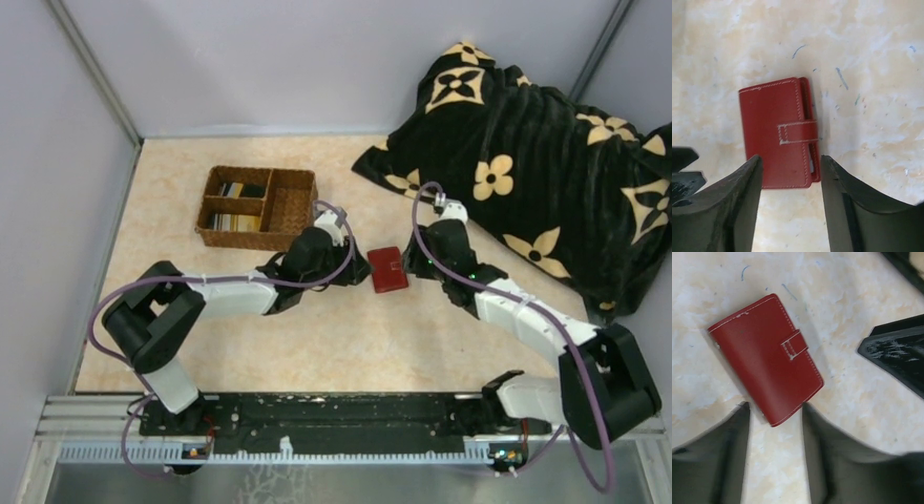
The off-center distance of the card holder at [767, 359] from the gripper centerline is 0.3 inches to the left.
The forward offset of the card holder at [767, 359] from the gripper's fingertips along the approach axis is 2.5 inches.
